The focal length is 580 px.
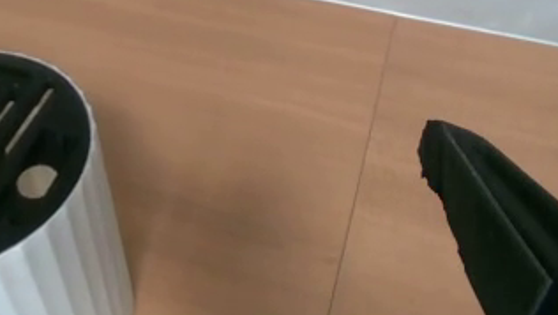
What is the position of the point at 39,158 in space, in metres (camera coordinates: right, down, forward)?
(-0.115, 0.001, 0.262)

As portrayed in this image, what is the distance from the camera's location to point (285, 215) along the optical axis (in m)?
0.50

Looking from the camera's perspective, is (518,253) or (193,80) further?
(193,80)

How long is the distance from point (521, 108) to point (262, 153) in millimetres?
255

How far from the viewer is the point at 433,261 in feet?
1.58

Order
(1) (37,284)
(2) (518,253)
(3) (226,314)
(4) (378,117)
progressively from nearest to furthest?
(2) (518,253)
(1) (37,284)
(3) (226,314)
(4) (378,117)

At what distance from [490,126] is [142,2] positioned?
1.299 ft

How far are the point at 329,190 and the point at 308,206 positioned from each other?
2.7cm

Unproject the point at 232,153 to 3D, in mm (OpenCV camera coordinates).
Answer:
(-45, -4, 540)

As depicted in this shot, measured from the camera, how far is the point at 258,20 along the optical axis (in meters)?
0.66

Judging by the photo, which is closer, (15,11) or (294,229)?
(294,229)

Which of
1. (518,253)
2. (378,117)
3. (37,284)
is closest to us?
(518,253)

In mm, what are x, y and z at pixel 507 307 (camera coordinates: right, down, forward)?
(36, 24, 103)

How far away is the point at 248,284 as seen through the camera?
44.9 centimetres

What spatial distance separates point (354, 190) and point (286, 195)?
0.06 metres

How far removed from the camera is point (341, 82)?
61.3 cm

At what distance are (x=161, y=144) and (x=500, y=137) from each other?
0.31 m

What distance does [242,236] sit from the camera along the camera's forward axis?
1.569ft

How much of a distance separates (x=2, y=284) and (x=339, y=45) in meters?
0.48

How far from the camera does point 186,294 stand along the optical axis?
43.5 centimetres

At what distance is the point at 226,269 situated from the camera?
0.46 metres

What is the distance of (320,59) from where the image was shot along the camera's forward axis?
0.63 meters
